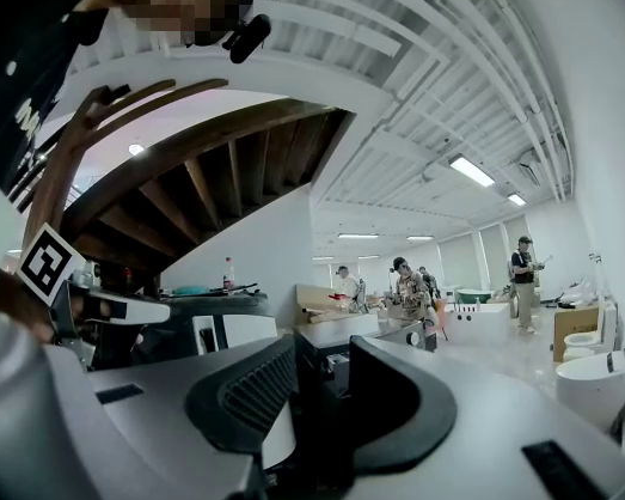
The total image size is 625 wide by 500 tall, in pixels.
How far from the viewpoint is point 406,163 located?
2.205 m

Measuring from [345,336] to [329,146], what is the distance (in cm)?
183.5

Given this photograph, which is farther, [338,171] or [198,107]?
[338,171]

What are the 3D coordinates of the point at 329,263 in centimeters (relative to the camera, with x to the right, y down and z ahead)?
(54.9, 45.2, 587.5)

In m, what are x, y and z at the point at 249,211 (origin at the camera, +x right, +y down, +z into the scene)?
(-0.758, -0.464, 2.074)

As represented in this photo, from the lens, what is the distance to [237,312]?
69.9 centimetres

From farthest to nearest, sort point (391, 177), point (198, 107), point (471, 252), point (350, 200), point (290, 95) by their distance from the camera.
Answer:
point (471, 252) → point (350, 200) → point (391, 177) → point (290, 95) → point (198, 107)

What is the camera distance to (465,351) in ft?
7.690

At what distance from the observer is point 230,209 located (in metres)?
1.821

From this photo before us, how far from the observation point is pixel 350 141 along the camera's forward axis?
5.063 feet

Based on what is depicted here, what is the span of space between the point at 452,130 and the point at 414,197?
6.781ft

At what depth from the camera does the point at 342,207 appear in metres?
3.329

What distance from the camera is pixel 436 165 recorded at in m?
1.859

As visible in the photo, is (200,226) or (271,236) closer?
(200,226)

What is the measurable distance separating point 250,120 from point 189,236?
3.927 ft

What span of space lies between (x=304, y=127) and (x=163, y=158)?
1129mm

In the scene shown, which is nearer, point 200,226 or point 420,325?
point 420,325

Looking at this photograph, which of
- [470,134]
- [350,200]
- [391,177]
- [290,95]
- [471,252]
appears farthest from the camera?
[471,252]

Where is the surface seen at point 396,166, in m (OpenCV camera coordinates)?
(1.195, -1.204, 2.305)

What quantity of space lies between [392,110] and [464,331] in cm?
394.1

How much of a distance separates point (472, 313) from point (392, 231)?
2989 millimetres

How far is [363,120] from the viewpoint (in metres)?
1.284

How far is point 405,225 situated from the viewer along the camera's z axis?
457.1 cm
